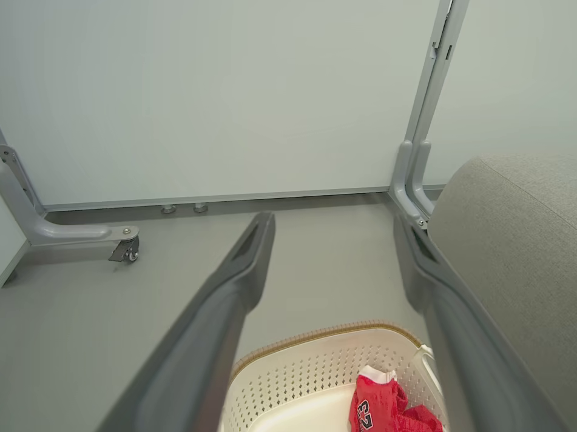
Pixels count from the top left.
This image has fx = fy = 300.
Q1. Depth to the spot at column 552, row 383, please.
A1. roughly 0.374 m

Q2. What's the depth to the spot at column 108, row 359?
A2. roughly 0.564 m

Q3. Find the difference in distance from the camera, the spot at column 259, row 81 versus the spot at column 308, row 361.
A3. roughly 0.221 m

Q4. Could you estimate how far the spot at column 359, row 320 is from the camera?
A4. roughly 0.625 m

